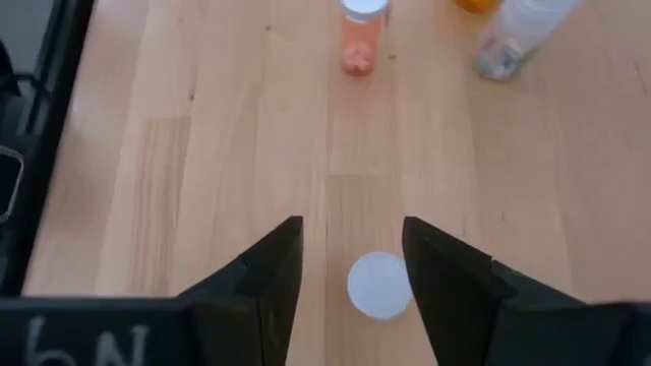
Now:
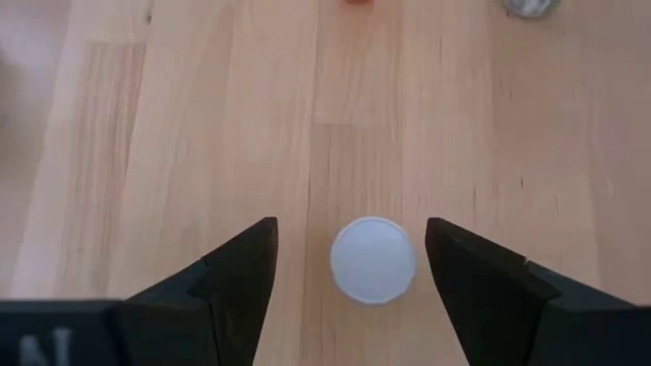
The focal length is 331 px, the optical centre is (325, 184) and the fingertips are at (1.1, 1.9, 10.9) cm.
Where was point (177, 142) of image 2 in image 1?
[218, 195]
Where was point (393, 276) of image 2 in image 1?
[394, 296]
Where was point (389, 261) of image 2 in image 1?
[391, 286]
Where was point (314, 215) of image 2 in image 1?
[332, 251]
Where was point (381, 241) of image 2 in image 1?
[385, 270]
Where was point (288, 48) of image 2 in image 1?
[304, 114]
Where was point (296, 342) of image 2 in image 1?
[320, 357]
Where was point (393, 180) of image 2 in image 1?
[395, 220]
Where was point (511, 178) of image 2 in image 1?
[494, 215]
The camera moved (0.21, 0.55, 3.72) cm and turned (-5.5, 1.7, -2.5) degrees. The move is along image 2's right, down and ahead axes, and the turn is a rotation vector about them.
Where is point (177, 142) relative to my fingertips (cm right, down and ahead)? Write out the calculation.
Same point in image 1: (218, 195)
Lens distortion: small
With the camera's turn undone = (218, 195) rotated by (5.5, -1.7, 2.5) degrees = (207, 158)
Parallax in x = 207 - 177 = 30 px
Pixels from centre = 207 - 325 = -118 px
Depth = (focal length · move right - pixels from centre · move ahead) / parallax = (331 · 0.21 - (-118) · 3.72) / 30 = (69.51 - (-438.96)) / 30 = 508.47 / 30 = 16.9 cm
Right of the camera = (x - centre x) · depth / focal length = (177 - 325) · 16.9 / 331 = -7.6 cm
Down from the camera = (y - centre y) · depth / focal length = (142 - 184) · 16.9 / 331 = -2.1 cm
From the fingertips = (right, down, depth) - fingertips = (-7.6, -2.1, 16.9) - (1.1, 1.9, 10.9) = (-8.7, -4.0, 6.0) cm
Between the fingers? no
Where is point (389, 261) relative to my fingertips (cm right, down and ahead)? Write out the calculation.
Same point in image 1: (391, 286)
Lens distortion: small
With the camera's turn undone = (391, 286) rotated by (5.5, -1.7, 2.5) degrees = (376, 254)
Parallax in x = 376 - 389 = -13 px
Pixels from centre = 376 - 325 = 51 px
Depth = (focal length · move right - pixels from centre · move ahead) / parallax = (331 · 0.21 - 51 · 3.72) / (-13) = (69.51 - 189.72) / (-13) = -120.21 / (-13) = 9.2 cm
Right of the camera = (x - centre x) · depth / focal length = (389 - 325) · 9.2 / 331 = 1.8 cm
Down from the camera = (y - centre y) · depth / focal length = (261 - 184) · 9.2 / 331 = 2.1 cm
From the fingertips = (right, down, depth) - fingertips = (1.8, 2.1, 9.2) - (1.1, 1.9, 10.9) = (0.7, 0.2, -1.7) cm
Between the fingers? yes
